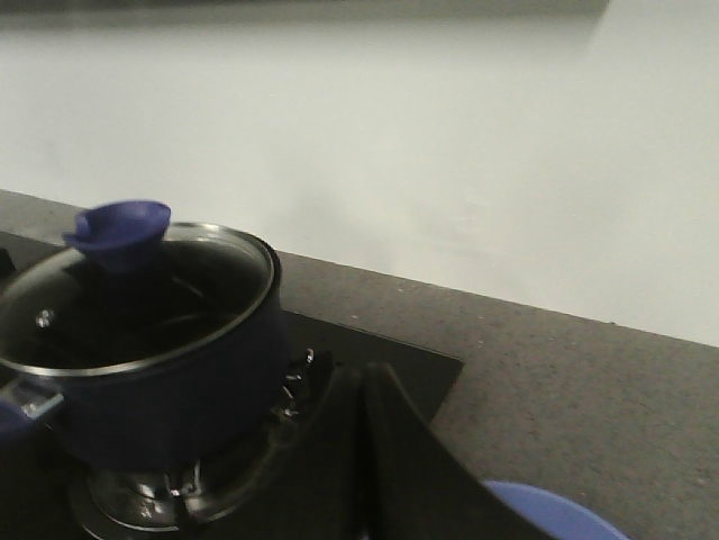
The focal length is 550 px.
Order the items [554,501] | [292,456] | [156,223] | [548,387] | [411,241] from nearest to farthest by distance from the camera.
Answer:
[292,456]
[554,501]
[156,223]
[548,387]
[411,241]

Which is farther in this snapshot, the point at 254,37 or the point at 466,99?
the point at 254,37

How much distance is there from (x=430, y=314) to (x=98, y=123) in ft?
1.68

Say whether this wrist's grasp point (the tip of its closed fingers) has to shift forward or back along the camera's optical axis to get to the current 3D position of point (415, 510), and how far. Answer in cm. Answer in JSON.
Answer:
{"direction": "back", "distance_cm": 5.2}

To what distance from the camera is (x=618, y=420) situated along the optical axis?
1.361 feet

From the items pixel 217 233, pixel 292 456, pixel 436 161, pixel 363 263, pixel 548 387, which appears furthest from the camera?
pixel 363 263

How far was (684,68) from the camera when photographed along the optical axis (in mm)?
382

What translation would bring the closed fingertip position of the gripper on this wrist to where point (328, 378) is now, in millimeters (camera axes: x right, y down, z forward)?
(-27, 59, 298)

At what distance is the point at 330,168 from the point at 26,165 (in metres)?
0.58

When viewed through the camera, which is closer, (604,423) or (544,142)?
(604,423)

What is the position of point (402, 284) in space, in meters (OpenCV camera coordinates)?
(0.042, 0.028, 0.596)

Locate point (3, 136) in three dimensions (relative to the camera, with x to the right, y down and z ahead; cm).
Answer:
(-56.3, -19.0, 86.7)

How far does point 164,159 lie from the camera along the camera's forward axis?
0.70 meters

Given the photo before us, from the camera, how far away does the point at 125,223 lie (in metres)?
0.33

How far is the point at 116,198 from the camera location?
797 mm

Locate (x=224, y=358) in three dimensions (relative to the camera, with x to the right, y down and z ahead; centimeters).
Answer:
(-7.8, 5.5, 30.6)

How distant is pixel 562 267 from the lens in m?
0.51

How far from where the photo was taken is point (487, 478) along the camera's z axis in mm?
380

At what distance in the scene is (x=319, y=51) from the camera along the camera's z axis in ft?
1.69

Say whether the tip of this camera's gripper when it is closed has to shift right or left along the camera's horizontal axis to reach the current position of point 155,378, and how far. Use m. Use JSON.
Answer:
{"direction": "left", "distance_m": 0.109}

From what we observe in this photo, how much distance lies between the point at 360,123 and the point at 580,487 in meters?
0.36

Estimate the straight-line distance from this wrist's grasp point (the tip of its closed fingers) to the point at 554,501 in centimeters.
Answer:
21.5

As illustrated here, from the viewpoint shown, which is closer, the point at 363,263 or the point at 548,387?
the point at 548,387

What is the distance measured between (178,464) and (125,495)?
82 millimetres

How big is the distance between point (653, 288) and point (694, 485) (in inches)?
6.61

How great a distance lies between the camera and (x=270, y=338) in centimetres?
34.3

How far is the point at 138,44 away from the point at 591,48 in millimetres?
482
